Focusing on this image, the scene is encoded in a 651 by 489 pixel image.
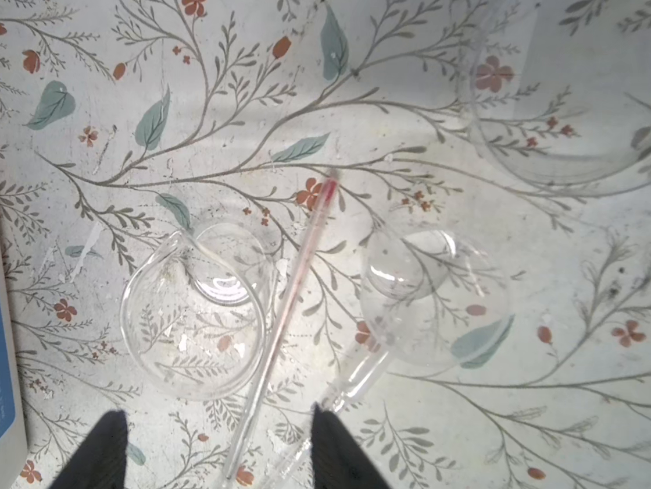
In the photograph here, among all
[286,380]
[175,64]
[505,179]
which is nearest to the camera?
[175,64]

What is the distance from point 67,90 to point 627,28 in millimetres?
255

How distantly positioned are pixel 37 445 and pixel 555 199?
0.330 meters

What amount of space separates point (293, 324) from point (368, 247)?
5.6cm

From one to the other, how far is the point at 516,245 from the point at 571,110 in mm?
59

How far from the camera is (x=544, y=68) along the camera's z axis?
0.631ft

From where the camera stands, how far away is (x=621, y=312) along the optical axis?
22.3 centimetres

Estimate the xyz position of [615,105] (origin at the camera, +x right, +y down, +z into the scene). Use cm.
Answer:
(11.6, -5.6, 19.8)

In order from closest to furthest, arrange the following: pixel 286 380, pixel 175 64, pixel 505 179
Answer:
pixel 175 64, pixel 505 179, pixel 286 380

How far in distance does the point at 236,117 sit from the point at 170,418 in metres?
0.173

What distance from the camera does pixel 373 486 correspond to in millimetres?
76

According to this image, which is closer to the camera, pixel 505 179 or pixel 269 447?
pixel 505 179

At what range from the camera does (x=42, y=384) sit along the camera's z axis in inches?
8.83

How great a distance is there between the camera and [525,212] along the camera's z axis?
209 mm

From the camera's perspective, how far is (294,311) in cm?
21.7

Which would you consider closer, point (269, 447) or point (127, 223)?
point (127, 223)

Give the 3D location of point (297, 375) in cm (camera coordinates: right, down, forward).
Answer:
(-1.9, 6.8, 22.7)

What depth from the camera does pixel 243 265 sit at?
0.686 feet

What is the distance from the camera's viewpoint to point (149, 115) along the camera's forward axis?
185 millimetres

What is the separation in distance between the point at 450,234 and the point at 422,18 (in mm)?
93

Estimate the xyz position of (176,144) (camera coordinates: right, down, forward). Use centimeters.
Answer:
(-7.8, -4.9, 18.9)

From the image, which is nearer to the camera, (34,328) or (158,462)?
(34,328)

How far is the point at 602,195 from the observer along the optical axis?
0.682 ft
